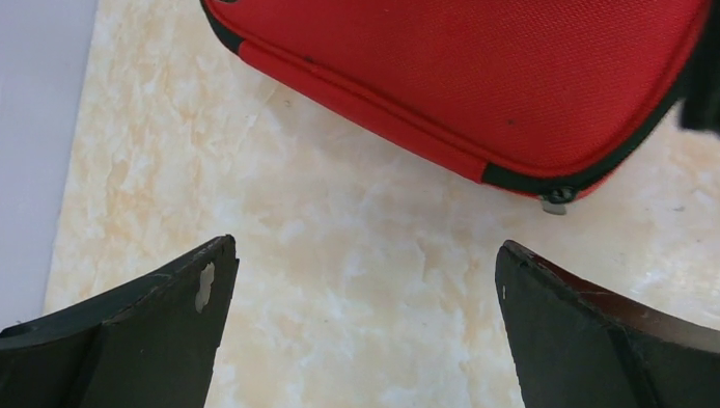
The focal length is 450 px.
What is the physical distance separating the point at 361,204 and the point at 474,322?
0.350 ft

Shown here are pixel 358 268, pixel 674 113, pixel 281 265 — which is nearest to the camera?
pixel 674 113

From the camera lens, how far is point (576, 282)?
0.337ft

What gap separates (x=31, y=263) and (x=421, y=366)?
0.41 m

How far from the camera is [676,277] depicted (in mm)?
231

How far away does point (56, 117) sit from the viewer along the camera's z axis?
0.45 metres

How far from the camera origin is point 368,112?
8.50 inches

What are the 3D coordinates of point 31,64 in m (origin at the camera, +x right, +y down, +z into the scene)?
(-0.312, -0.132, 0.418)

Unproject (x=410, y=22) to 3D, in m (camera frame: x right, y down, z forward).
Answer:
(0.023, -0.083, 0.202)

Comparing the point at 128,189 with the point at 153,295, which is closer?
the point at 153,295

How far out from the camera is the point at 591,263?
24.9 centimetres

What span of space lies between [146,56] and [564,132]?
15.35 inches

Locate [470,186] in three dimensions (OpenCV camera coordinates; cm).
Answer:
(6.9, -1.1, 28.0)

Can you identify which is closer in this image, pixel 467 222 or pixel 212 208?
pixel 467 222

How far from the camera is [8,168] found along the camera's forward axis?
420 mm

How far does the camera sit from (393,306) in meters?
0.30

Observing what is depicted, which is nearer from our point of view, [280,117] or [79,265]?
[280,117]

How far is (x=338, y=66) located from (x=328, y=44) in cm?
1.3

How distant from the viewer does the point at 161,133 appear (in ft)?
1.33

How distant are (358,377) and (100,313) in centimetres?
25.1

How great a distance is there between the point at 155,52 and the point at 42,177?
177 millimetres

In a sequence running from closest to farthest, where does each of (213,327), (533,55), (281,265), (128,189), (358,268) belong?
(213,327)
(533,55)
(358,268)
(281,265)
(128,189)

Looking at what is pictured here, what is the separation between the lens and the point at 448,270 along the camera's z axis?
28.5 centimetres
